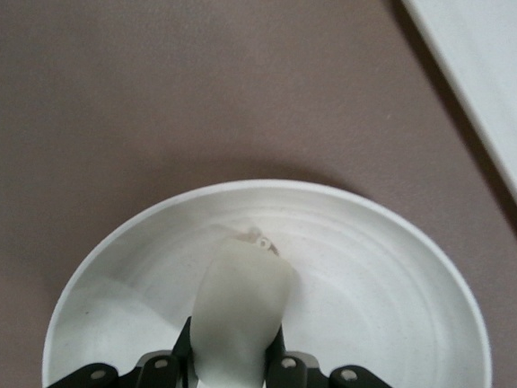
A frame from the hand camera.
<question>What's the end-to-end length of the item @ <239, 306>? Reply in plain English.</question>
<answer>Roughly 5.6 centimetres at its longest.</answer>
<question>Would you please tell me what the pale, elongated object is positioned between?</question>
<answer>The pale object is between the dark jaws of the gripper.</answer>
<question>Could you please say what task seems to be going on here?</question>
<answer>The gripper seems to be placing a pale object into a dish or picking it up from there.</answer>
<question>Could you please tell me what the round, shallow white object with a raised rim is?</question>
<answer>A white plate or dish</answer>
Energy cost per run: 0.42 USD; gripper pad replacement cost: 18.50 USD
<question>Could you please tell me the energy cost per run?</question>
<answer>The energy cost per run is 0.42 USD.</answer>
